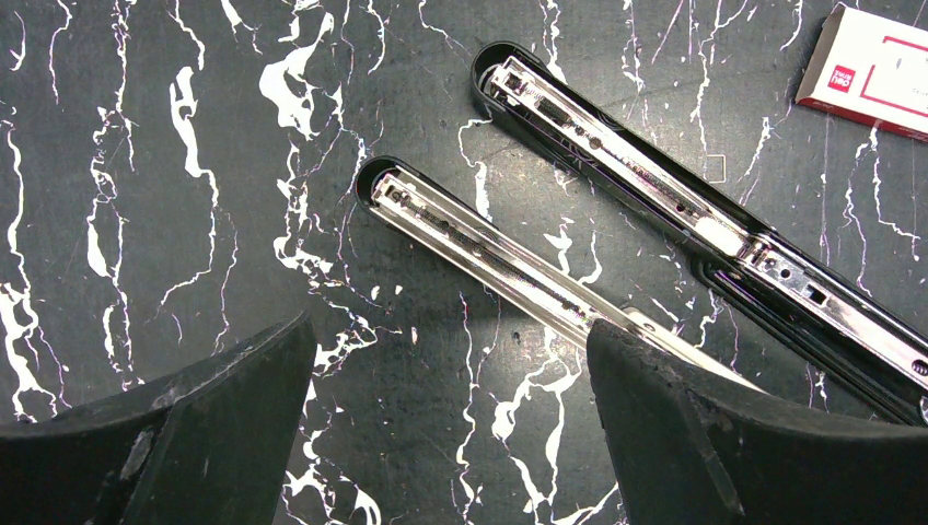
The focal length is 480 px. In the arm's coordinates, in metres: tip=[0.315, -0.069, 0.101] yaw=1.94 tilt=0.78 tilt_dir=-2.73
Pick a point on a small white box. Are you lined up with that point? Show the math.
Small white box: at (865, 81)
Going straight down, the gripper lands at: (457, 285)
Offset right in the picture: about 0.179 m
Offset up in the picture: about 0.093 m
Picture right, in the arm's axes = (cos(yaw), sin(yaw)) = (cos(1.94), sin(1.94)) = (-0.361, 0.933)
Picture up, in the arm's axes = (-sin(yaw), cos(yaw)) = (-0.933, -0.361)
Move = offset right * picture right + offset up * picture up = 0.179 * (-0.361, 0.933) + 0.093 * (-0.933, -0.361) = (-0.151, 0.133) m
Goal = tip + move = (0.315, -0.069) + (-0.151, 0.133) = (0.164, 0.064) m
Length of the move = sqrt((-0.151)^2 + 0.133^2) = 0.201 m
Lined up (within 0.02 m)? 0.201 >= 0.02, so no
